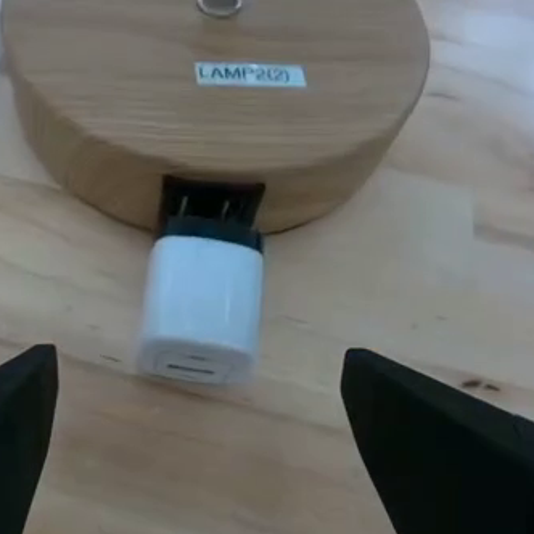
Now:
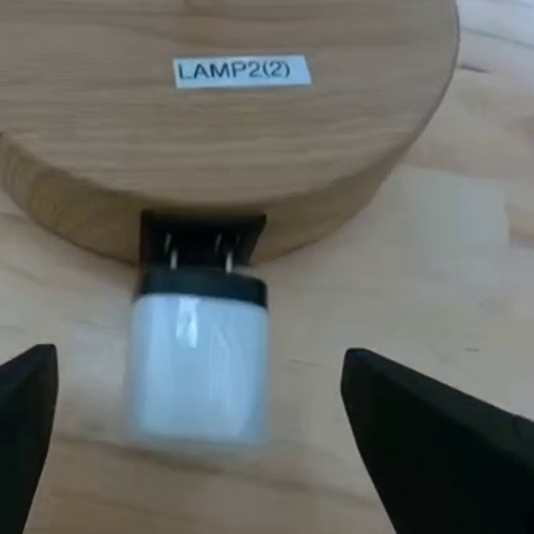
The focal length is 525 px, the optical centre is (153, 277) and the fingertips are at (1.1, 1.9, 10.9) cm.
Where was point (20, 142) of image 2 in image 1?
[68, 115]
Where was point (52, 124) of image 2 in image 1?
[94, 104]
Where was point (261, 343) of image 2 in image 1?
[257, 281]
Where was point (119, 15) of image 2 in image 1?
[152, 27]
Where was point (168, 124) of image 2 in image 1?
[188, 109]
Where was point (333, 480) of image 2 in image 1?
[318, 417]
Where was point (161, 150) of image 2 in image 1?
[182, 128]
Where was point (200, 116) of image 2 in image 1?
[214, 105]
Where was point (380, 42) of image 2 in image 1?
[364, 59]
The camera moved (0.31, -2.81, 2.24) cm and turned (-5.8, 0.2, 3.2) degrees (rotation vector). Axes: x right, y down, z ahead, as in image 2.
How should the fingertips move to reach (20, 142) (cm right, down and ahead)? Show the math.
Match in image 1: (68, 115)
Lens distortion: small
Corrected for the turn = (68, 115) rotated by (5.8, -0.2, -3.2) degrees = (52, 60)
Disparity in y = 60 - 142 = -82 px
Pixels from centre = 60 - 277 = -217 px
Depth = (focal length * move down - pixels from centre * move ahead) / disparity = (525 * (-2.81) - (-217) * 2.24) / (-82) = (-1475.25 - (-486.08)) / (-82) = -989.17 / (-82) = 12.1 cm
Right of the camera = (x - centre x) * depth / focal length = (20 - 153) * 12.1 / 525 = -3.1 cm
Down from the camera = (y - centre y) * depth / focal length = (142 - 277) * 12.1 / 525 = -3.1 cm
Offset = (right, down, depth) - fingertips = (-3.1, -3.1, 12.1) - (1.1, 1.9, 10.9) = (-4.2, -5.0, 1.2) cm
Between the fingers? no
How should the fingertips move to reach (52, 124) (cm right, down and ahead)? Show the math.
Match in image 1: (94, 104)
Lens distortion: small
Corrected for the turn = (94, 104) rotated by (5.8, -0.2, -3.2) degrees = (78, 47)
Disparity in y = 47 - 124 = -77 px
Pixels from centre = 47 - 277 = -230 px
Depth = (focal length * move down - pixels from centre * move ahead) / disparity = (525 * (-2.81) - (-230) * 2.24) / (-77) = (-1475.25 - (-515.2)) / (-77) = -960.05 / (-77) = 12.5 cm
Right of the camera = (x - centre x) * depth / focal length = (52 - 153) * 12.5 / 525 = -2.4 cm
Down from the camera = (y - centre y) * depth / focal length = (124 - 277) * 12.5 / 525 = -3.6 cm
Offset = (right, down, depth) - fingertips = (-2.4, -3.6, 12.5) - (1.1, 1.9, 10.9) = (-3.5, -5.5, 1.6) cm
Between the fingers? no
